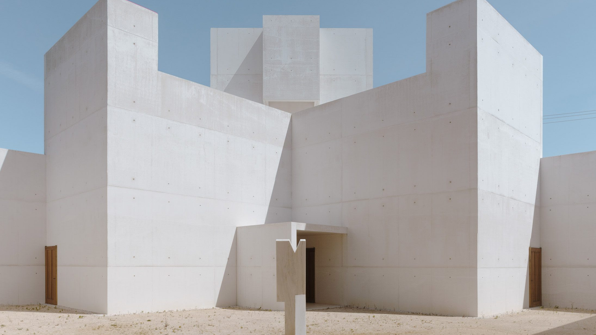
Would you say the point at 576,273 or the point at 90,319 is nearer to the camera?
the point at 90,319

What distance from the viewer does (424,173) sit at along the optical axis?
1467cm

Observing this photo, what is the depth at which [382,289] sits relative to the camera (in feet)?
49.4

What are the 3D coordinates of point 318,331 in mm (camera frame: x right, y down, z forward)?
(436, 3459, 10454)

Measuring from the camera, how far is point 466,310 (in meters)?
13.3

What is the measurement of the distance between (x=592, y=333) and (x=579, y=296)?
5487 mm

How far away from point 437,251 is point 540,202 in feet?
17.2

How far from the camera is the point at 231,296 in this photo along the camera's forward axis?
15858 mm

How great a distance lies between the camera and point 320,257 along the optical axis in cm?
1704

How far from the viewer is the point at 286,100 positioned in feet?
72.5

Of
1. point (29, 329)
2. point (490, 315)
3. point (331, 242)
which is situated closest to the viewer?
point (29, 329)

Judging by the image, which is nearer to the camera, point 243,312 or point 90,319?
point 90,319

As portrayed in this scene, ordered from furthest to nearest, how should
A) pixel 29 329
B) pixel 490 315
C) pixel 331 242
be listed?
pixel 331 242
pixel 490 315
pixel 29 329

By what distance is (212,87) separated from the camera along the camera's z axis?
2333 cm

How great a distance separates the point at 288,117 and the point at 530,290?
1016 centimetres

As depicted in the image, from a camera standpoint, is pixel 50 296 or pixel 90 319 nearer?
pixel 90 319

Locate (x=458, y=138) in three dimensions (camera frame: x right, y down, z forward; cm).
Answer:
(453, -82, 1402)

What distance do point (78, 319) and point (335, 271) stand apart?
8042mm

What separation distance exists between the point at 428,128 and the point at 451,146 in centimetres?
98

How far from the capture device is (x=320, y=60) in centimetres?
2310

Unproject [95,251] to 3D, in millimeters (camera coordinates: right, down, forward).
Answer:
(-5474, 2266, 13329)

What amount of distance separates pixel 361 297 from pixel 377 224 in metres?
2.35

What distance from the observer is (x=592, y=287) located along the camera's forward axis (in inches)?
602
